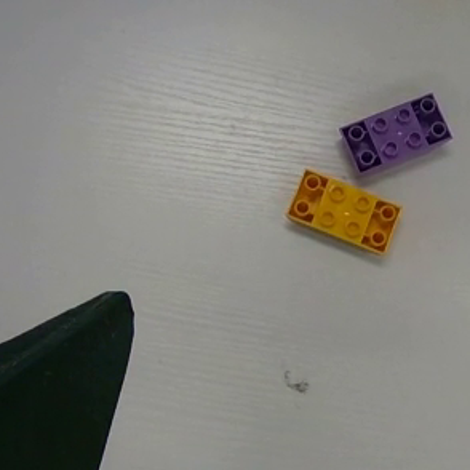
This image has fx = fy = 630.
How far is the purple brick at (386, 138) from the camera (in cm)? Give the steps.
Physical span ~ 6.0 cm
Endpoints: (350, 153), (441, 117)
Span in the image = sqrt((441 - 350)**2 + (153 - 117)**2) = 98 px
Depth = focal length * physical span / span in the image = 630 * 6.0 / 98 = 38.6 cm
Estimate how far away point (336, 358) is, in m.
0.378
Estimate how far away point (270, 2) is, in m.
0.402
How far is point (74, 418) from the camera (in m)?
0.117
